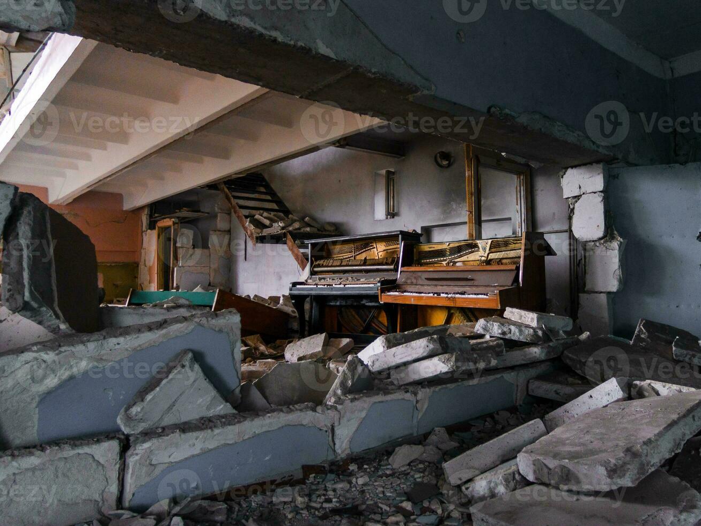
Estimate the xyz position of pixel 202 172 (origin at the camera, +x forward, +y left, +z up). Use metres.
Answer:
(8.25, 2.62, 1.60)

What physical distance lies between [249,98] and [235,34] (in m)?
2.57

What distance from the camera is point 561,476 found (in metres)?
1.77

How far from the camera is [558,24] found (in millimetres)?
3613

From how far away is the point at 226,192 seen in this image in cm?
943

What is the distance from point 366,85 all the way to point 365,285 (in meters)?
3.67

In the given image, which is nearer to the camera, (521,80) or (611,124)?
(521,80)

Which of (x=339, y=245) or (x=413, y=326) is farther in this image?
(x=339, y=245)

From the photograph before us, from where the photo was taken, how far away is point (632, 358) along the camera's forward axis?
11.4 ft

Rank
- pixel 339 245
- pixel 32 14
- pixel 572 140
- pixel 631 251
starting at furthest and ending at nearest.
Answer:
pixel 339 245
pixel 631 251
pixel 572 140
pixel 32 14

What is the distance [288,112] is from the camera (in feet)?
20.1

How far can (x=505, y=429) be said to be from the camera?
3016 mm

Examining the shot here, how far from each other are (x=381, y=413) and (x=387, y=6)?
7.15 ft

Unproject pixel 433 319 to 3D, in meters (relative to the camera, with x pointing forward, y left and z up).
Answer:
(5.90, -1.05, -0.71)

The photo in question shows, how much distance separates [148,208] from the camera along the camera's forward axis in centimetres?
1115

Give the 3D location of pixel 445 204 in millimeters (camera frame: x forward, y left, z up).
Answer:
(6833, -1382, 856)

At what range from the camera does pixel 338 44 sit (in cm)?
221

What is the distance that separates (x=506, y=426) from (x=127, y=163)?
628 centimetres

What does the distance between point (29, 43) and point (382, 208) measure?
5815 mm

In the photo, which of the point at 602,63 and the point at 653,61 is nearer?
the point at 602,63

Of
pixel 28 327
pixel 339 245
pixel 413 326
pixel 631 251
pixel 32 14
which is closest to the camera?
pixel 32 14

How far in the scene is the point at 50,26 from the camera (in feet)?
5.39

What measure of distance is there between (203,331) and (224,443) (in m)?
0.52
